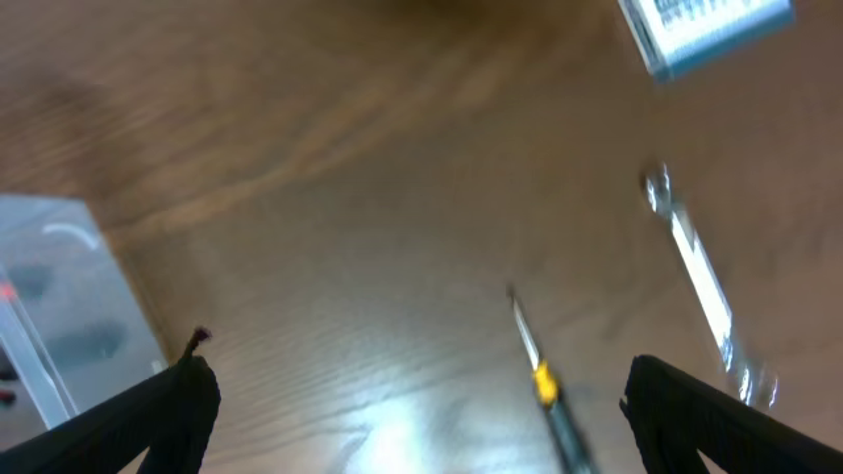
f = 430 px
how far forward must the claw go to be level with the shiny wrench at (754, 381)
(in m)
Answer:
Estimated 0.146 metres.
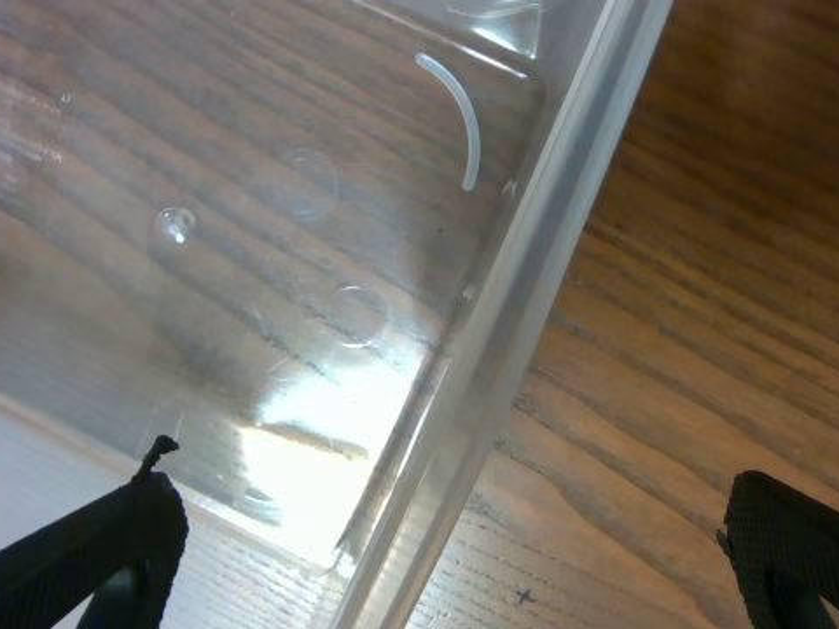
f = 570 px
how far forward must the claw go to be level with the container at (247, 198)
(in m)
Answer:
Estimated 0.093 metres.
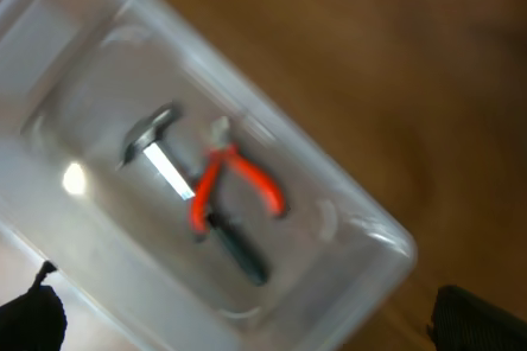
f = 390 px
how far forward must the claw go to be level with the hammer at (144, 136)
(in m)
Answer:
Estimated 0.263 metres.
